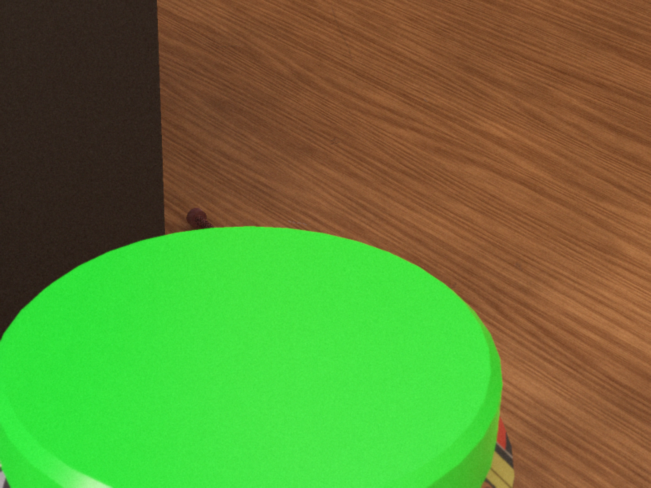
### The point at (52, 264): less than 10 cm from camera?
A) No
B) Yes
A

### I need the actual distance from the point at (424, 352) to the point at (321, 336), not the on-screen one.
1.7 cm.

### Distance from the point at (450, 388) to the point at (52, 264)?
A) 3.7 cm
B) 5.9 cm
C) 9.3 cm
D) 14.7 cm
D

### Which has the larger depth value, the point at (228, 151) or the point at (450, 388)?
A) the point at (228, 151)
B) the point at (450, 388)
A

